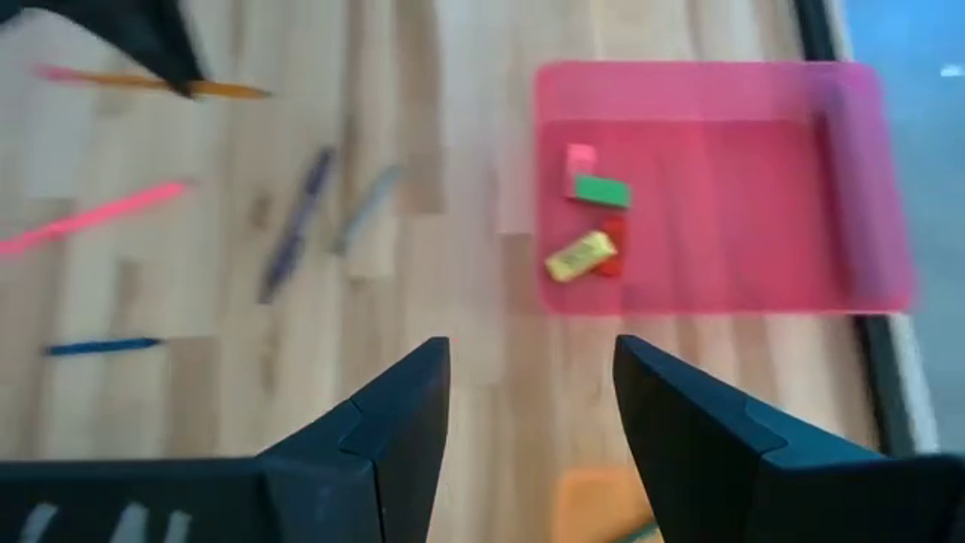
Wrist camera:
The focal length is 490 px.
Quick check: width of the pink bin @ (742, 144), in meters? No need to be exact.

0.26 meters

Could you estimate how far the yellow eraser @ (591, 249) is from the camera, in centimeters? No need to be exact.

39 centimeters

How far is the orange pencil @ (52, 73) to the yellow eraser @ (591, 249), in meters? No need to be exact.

0.49 meters

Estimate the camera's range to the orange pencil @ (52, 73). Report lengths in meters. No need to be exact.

0.43 meters

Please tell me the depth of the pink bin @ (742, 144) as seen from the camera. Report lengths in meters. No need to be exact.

0.42 meters

